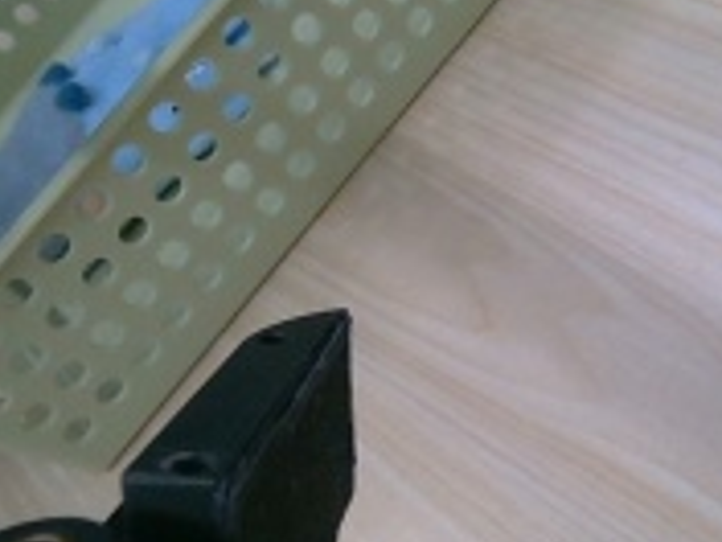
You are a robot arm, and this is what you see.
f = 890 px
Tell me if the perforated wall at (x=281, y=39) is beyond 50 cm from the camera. No.
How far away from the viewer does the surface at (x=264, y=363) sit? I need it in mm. 88 mm.
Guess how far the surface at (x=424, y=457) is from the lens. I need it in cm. 24.8 cm.
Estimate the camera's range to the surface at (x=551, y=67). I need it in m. 0.284 m.
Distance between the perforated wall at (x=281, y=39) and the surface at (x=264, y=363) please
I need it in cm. 18.9 cm.
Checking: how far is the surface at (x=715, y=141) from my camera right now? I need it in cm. 24.1 cm.
